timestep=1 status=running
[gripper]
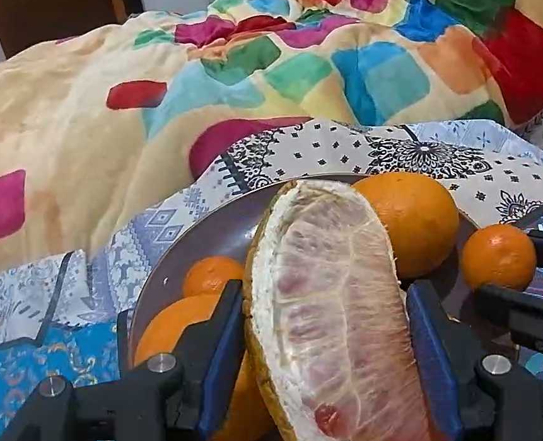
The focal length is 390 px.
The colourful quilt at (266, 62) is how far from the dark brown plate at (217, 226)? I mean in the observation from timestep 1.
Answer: 34.9 cm
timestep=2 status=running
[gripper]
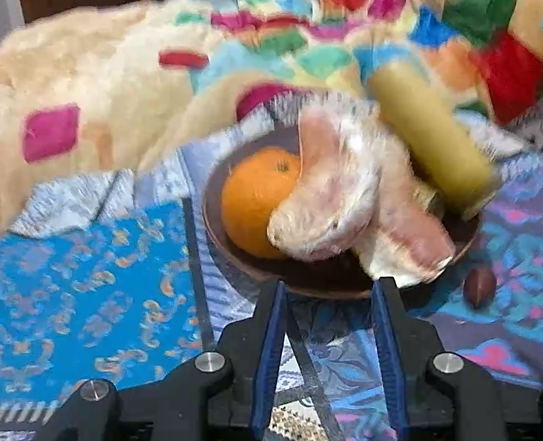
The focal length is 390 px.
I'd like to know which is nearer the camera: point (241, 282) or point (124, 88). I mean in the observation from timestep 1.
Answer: Point (241, 282)
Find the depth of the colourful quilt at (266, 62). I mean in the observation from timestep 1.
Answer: 51.0 cm
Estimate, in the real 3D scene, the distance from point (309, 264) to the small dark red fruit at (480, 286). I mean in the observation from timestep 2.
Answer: 10.3 cm
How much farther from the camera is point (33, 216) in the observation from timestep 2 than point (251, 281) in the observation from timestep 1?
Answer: 27.0 cm
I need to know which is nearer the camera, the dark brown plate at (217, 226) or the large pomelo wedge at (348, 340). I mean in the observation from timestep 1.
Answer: The large pomelo wedge
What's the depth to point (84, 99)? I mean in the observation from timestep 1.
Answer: 48.2 cm
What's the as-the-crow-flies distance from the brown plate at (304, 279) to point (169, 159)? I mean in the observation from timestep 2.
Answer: 27.7 cm
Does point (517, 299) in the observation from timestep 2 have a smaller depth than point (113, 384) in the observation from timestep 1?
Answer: No
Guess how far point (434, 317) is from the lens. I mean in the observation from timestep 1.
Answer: 9.3 cm
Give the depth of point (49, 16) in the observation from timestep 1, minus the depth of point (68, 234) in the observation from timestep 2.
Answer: 161.5 cm
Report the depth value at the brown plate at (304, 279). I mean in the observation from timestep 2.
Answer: 21.2 cm
